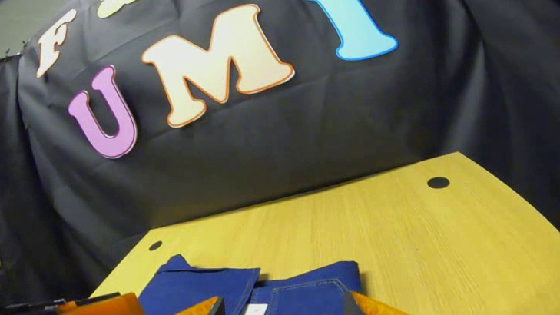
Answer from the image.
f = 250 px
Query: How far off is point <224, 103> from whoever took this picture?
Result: 602 mm.
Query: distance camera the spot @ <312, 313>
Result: 248 mm.
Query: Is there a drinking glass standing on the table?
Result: No, there is not.
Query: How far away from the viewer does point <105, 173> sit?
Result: 676 mm.
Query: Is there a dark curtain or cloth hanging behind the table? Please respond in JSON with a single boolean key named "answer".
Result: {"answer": true}
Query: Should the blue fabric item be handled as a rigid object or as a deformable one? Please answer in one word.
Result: Deformable
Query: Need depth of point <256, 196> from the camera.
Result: 698 mm.
